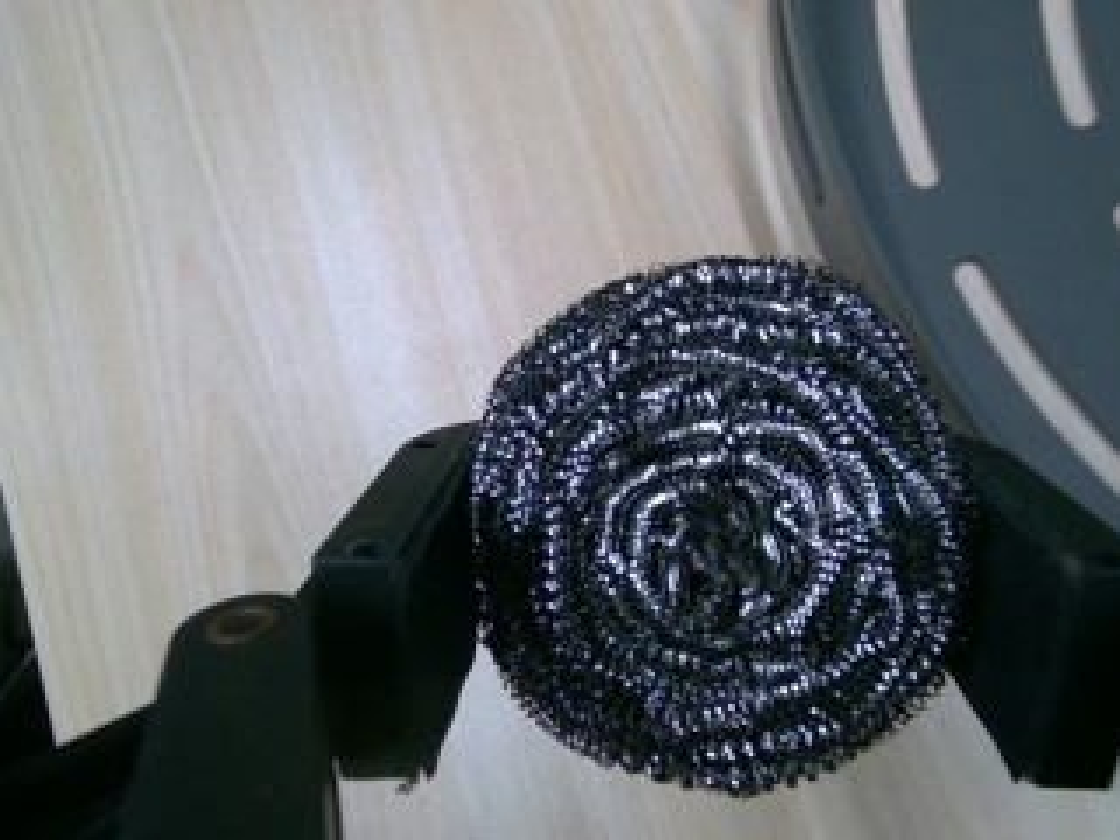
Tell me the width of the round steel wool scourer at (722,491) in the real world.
4.4 cm
